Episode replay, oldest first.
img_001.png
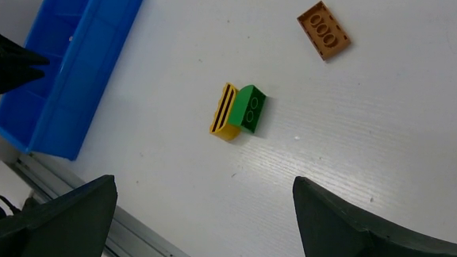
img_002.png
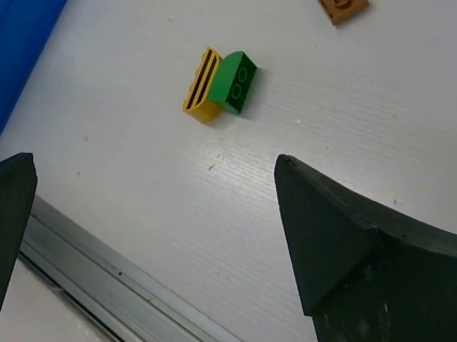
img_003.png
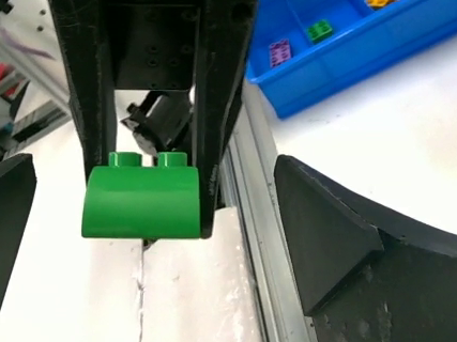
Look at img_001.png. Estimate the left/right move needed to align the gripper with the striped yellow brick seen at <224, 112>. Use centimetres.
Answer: Roughly 1.5 centimeters to the right.
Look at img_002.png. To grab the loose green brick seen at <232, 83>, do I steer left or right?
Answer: The loose green brick seen at <232, 83>? right.
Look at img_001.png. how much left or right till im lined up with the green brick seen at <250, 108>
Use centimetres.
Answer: 4.4 centimeters to the right, roughly.
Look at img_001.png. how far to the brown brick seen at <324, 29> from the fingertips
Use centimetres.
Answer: 26.2 centimeters, roughly.
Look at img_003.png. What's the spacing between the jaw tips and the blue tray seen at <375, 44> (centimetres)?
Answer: 44.4 centimeters.
